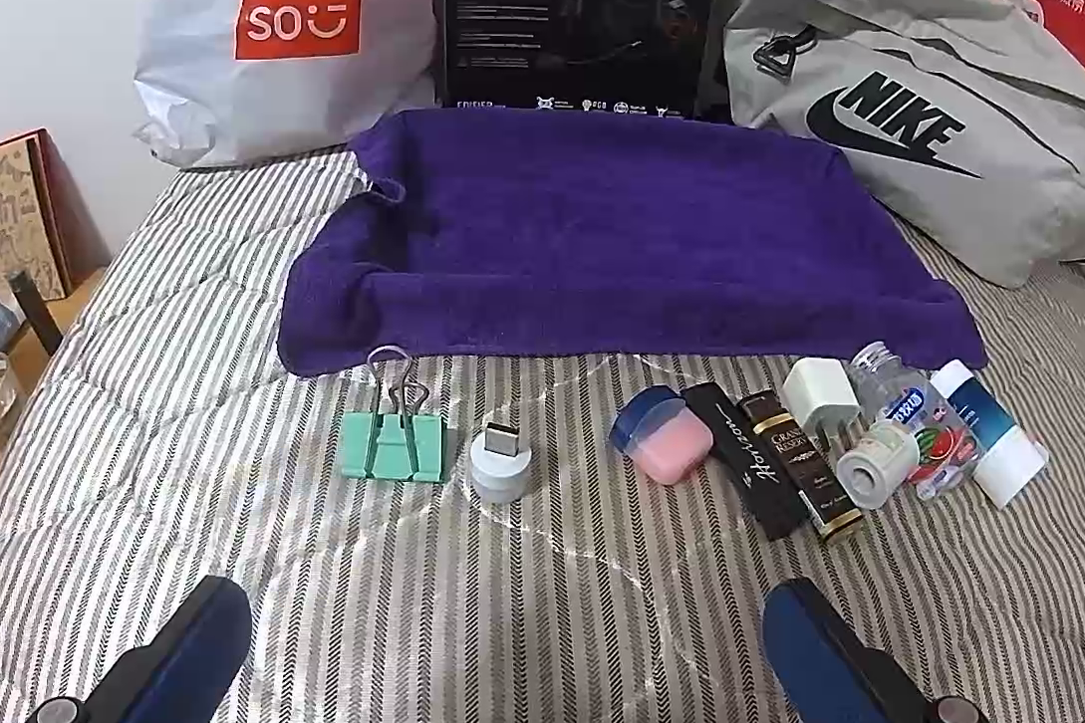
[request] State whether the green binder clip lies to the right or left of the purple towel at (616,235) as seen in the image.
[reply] left
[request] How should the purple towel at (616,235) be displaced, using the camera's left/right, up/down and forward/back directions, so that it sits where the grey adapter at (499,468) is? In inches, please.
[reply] 2.7 inches to the left / 4.9 inches down / 5.0 inches back
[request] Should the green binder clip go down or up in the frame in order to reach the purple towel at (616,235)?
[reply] up
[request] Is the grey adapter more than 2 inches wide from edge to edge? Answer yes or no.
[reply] no
